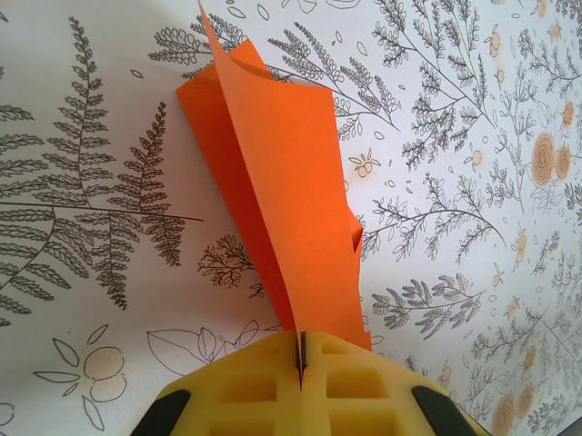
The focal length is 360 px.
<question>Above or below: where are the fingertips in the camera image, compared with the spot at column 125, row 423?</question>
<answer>The fingertips appear above the spot at column 125, row 423 in the camera image.</answer>
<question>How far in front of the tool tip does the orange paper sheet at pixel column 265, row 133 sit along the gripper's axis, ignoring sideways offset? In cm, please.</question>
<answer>Still 4 centimeters.</answer>
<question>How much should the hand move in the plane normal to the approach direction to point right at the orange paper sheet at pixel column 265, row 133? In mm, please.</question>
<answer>The gripper should go 11 millimeters left and 47 millimeters up.</answer>
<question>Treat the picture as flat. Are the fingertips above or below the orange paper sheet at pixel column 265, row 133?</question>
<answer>The fingertips appear below the orange paper sheet at pixel column 265, row 133 in the picture.</answer>
